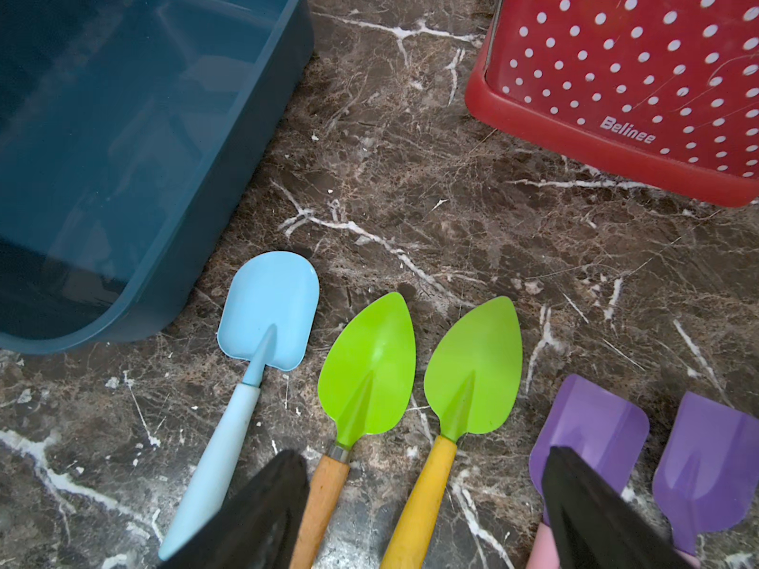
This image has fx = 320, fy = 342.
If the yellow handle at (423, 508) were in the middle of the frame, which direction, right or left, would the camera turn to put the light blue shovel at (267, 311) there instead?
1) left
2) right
1) left
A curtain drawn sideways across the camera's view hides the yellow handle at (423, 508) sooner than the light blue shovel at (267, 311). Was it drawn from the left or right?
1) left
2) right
2) right
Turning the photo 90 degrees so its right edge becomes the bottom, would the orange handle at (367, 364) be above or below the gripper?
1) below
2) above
2) above
